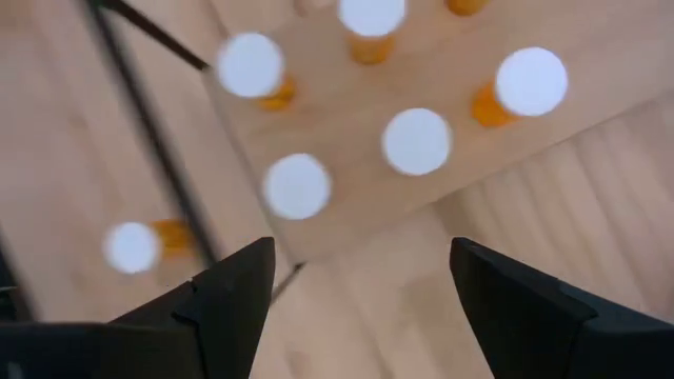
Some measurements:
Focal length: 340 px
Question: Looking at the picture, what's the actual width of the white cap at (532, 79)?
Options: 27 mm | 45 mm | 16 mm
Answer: 45 mm

